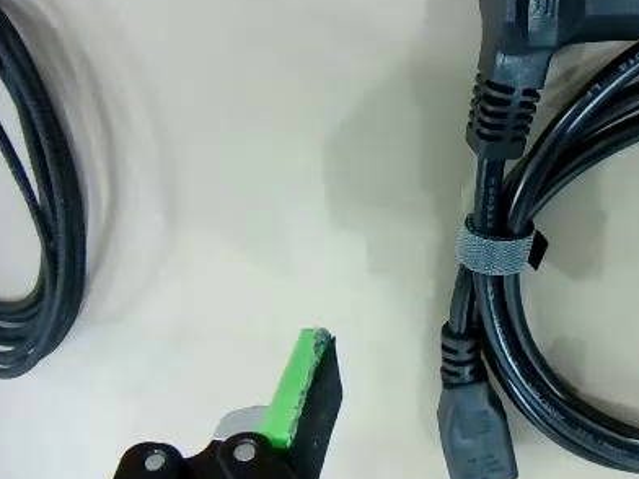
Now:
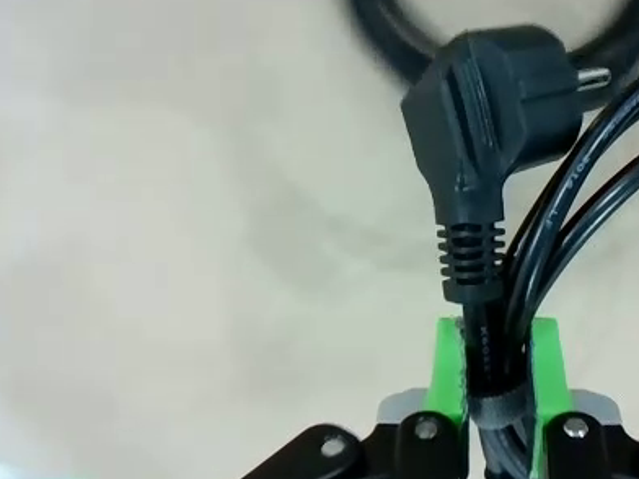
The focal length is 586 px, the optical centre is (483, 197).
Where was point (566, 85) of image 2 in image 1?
moved
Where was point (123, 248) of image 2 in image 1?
out of view
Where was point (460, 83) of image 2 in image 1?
moved
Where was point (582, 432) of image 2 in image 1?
on the gripper
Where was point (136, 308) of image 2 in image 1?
out of view
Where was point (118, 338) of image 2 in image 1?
out of view
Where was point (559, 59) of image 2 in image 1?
moved
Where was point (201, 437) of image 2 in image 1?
out of view
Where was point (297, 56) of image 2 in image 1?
out of view
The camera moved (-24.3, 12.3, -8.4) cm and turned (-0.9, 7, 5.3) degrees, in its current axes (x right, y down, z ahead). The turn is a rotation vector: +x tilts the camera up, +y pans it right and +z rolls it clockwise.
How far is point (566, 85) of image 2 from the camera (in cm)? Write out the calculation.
Match in image 1: it moved, so can't triangulate
Depth by eye ≈ 13.1 cm
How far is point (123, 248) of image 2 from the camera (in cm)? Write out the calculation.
Match in image 1: out of view, so can't triangulate
Depth by eye ≈ 24.8 cm
